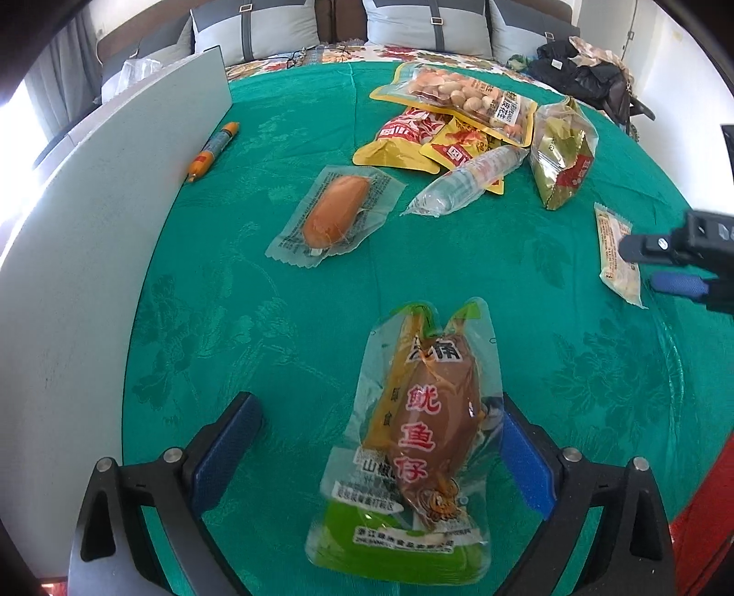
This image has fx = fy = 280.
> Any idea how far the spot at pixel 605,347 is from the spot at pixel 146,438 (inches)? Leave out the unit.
10.3
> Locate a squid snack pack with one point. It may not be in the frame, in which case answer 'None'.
412,434
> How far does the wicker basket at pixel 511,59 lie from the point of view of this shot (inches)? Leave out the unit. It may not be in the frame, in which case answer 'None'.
None
